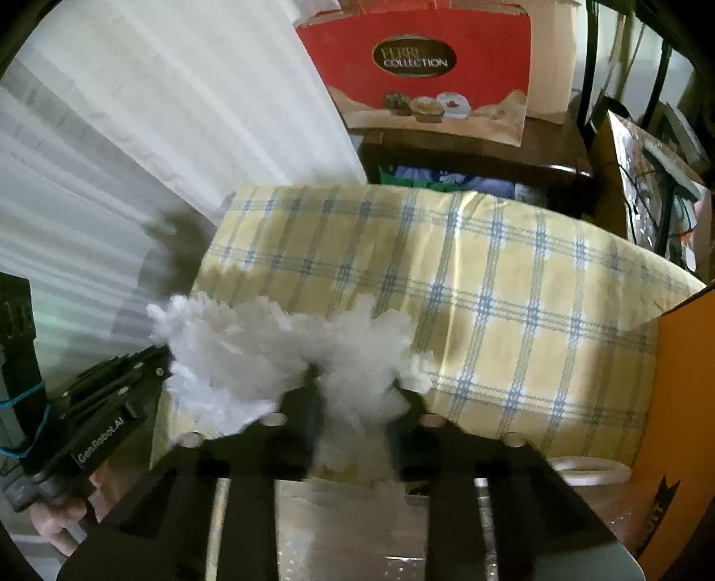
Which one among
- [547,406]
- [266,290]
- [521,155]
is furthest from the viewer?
[521,155]

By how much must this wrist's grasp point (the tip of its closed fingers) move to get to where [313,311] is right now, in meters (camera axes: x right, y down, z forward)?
(-0.023, -0.027, 0.038)

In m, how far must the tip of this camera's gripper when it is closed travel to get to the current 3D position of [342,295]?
0.051

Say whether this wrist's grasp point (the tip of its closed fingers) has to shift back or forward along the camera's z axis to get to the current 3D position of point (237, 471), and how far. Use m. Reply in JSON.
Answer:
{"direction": "back", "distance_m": 0.073}

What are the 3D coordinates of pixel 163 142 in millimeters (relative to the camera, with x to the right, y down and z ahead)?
(-153, -127, 161)

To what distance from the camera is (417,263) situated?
15.3 centimetres

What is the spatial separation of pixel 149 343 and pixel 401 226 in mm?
447

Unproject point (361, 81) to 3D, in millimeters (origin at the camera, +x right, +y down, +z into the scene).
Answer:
(17, -328, 325)

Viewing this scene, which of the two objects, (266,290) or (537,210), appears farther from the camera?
(266,290)

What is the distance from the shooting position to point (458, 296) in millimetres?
140

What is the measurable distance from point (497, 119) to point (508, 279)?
33.3 cm

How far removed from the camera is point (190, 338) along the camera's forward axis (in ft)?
0.457

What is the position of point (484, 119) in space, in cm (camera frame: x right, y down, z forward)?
(20.3, -26.7, 31.6)

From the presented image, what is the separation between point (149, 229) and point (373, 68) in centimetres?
36.8

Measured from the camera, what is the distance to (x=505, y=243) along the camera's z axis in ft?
0.454

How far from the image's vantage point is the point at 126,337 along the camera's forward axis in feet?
1.090

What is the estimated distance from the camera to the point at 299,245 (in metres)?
0.186

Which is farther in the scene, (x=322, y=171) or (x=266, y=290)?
(x=322, y=171)

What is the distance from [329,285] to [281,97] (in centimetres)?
24.0

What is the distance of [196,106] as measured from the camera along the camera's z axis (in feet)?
0.568

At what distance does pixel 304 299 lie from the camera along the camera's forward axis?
0.172 meters

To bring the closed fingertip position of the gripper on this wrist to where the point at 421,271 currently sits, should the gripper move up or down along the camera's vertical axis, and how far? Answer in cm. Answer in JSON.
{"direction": "up", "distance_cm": 5.1}

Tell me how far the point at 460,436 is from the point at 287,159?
0.335 m

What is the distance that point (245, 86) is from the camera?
0.671ft

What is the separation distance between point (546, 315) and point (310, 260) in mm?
148

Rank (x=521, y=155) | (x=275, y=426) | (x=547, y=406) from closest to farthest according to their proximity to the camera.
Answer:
(x=275, y=426) → (x=547, y=406) → (x=521, y=155)
